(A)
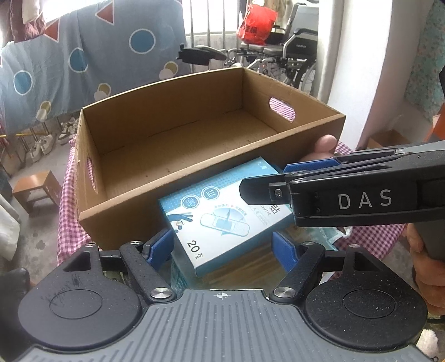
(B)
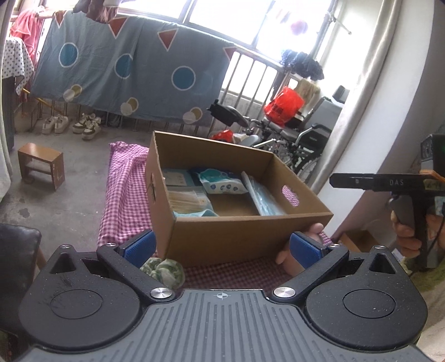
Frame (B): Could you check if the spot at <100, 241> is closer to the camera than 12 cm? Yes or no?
no
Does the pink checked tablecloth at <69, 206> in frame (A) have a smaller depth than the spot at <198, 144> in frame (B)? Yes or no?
yes
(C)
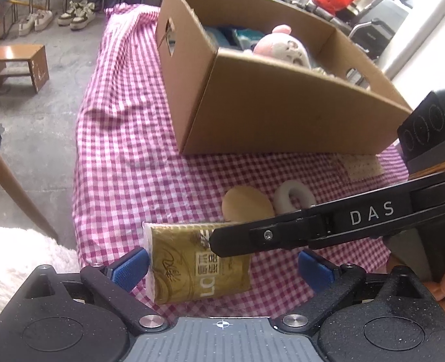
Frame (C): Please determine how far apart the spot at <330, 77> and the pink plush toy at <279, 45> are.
14.3 cm
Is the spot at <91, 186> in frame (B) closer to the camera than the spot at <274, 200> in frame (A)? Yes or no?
no
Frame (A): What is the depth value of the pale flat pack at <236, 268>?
15.7 cm
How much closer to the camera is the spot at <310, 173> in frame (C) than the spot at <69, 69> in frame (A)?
78.5 cm
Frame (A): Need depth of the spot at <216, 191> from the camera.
17.1 cm
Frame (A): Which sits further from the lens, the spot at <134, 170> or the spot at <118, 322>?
the spot at <134, 170>
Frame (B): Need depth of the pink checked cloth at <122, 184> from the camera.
38.4 cm
